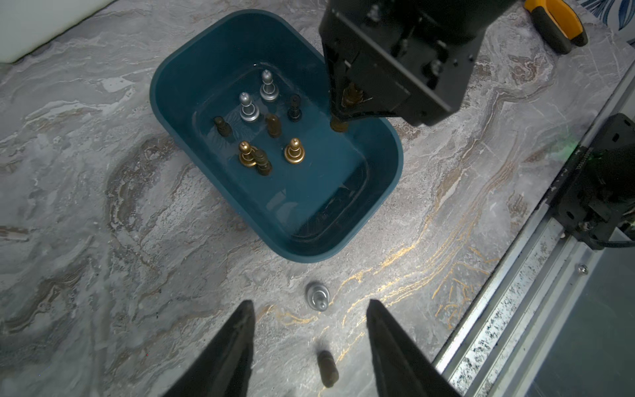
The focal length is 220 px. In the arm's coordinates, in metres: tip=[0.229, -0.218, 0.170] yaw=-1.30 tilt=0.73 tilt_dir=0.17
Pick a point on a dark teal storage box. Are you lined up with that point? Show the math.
Dark teal storage box: at (381, 193)
Spot straight below the gripper: (300, 274)
Error right in the picture ≈ 0.073 m
Error up in the picture ≈ 0.072 m
Picture right, in the arm's axes = (cos(yaw), sin(yaw)) = (cos(-1.30), sin(-1.30)) = (0.267, -0.964)
Picture up, in the arm's axes = (-sin(yaw), cos(yaw)) = (0.964, 0.267)
Move = error right × picture right + error up × picture up = 0.073 × (0.267, -0.964) + 0.072 × (0.964, 0.267) = (0.089, -0.051) m
New position = tip + move = (0.229, -0.218) + (0.089, -0.051) = (0.318, -0.269) m
Length of the move = √(0.089² + (-0.051)²) = 0.103 m
Lined up (within 0.02 m)? 0.103 ≥ 0.02, so no
